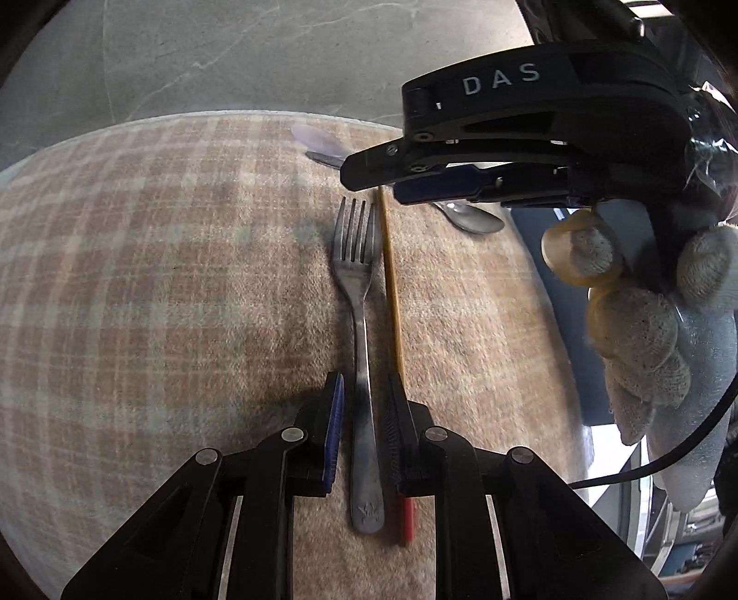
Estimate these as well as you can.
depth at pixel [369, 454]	11 cm
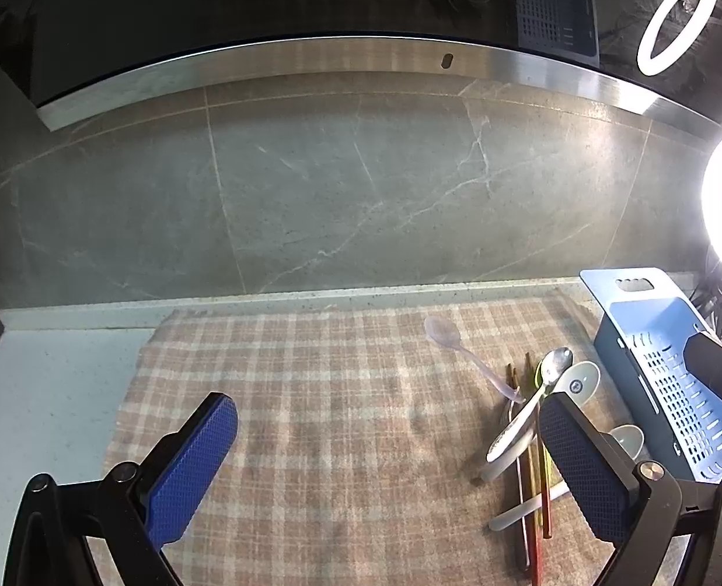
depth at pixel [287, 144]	37 cm
